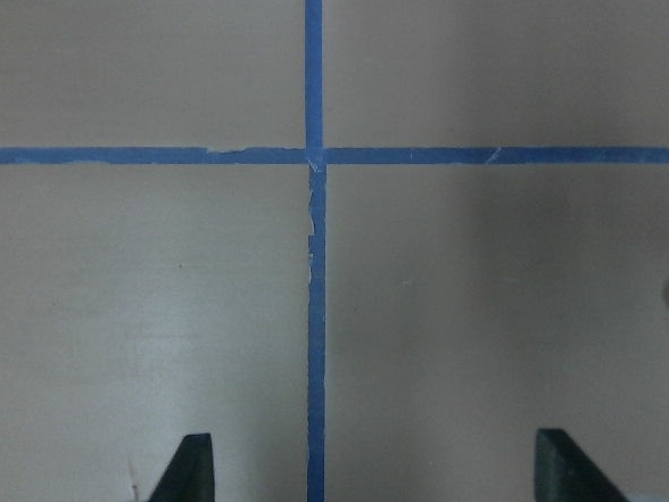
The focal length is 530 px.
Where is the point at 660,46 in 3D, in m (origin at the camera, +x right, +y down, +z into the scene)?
(0.192, -0.121, 0.312)

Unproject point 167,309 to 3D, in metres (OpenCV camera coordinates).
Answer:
(-0.096, 0.034, 0.304)

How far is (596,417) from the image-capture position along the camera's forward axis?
0.305 meters

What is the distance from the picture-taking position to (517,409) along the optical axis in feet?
1.001

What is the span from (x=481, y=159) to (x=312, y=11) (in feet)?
0.432

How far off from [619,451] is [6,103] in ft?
1.345

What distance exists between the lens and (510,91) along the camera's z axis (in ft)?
1.018

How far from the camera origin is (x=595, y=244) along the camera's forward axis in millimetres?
308

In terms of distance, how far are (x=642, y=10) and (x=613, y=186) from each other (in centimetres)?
10.6

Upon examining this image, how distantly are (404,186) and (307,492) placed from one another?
18.5cm

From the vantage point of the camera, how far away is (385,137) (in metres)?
0.308

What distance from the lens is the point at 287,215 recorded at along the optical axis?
30.6cm

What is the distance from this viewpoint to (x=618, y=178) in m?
0.309

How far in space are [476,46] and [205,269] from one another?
20.5 cm

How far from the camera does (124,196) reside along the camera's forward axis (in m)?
0.306

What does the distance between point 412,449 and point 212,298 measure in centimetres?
14.4

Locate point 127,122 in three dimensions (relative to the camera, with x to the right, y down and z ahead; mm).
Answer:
(-120, -75, 307)

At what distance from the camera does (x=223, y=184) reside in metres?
0.306
